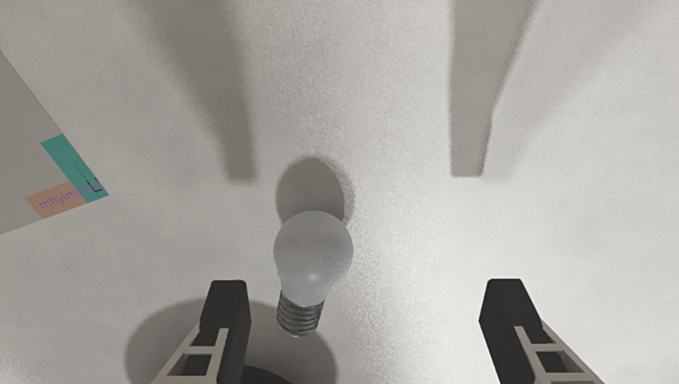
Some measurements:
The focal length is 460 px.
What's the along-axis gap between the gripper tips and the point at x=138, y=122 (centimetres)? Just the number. 3.7
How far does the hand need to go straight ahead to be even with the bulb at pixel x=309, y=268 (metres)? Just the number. 0.009
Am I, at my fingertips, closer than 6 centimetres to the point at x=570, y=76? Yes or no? no
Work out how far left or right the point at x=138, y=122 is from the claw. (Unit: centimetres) left by 7.3
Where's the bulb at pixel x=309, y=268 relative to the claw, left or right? left
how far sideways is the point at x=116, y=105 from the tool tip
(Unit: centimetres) left by 7.8
